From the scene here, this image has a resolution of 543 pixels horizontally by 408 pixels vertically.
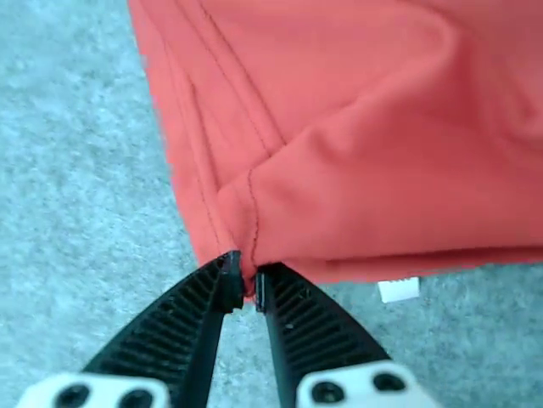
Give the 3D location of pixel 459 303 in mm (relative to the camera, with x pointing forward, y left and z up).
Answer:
(156, -80, -42)

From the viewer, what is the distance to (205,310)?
100mm

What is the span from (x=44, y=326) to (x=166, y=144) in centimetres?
10.9

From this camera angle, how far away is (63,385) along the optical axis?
7.5cm

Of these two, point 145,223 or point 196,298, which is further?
point 145,223

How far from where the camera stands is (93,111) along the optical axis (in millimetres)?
156

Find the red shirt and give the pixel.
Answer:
(356,153)

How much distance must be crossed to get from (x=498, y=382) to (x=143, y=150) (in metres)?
0.176

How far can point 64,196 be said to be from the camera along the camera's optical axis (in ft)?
0.542

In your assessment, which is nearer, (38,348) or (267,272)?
(267,272)

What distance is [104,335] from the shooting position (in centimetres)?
18.0

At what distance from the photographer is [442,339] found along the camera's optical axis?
160 mm

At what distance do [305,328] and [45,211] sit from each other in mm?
130

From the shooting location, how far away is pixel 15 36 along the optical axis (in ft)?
0.493

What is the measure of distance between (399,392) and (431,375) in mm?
107

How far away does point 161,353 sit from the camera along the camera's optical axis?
86mm

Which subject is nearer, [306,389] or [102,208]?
[306,389]

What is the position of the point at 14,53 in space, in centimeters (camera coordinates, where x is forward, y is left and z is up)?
(15.2, 9.6, 5.7)
